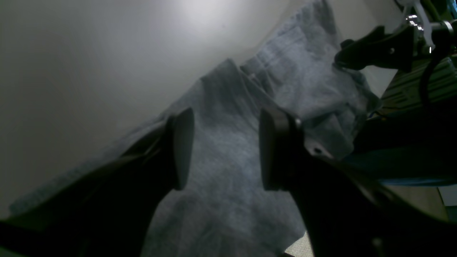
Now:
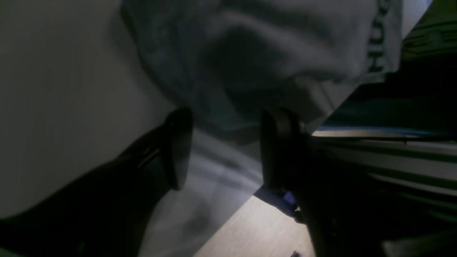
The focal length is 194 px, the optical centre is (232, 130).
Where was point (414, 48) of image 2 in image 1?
[396, 104]
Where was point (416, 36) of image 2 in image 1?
[393, 94]
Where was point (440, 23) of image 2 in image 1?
[411, 80]
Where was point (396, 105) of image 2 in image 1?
[399, 158]
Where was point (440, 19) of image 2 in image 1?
[411, 77]
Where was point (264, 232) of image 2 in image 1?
out of view
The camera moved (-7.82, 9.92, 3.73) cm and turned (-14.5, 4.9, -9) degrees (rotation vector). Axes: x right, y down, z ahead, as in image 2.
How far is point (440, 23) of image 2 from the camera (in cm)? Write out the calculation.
Same point in image 1: (411, 80)
Lens distortion: too large to triangulate
Estimated depth ≈ 56.0 cm
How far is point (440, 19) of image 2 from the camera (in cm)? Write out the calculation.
Same point in image 1: (411, 77)
Lens distortion: too large to triangulate
Estimated depth ≈ 55.7 cm
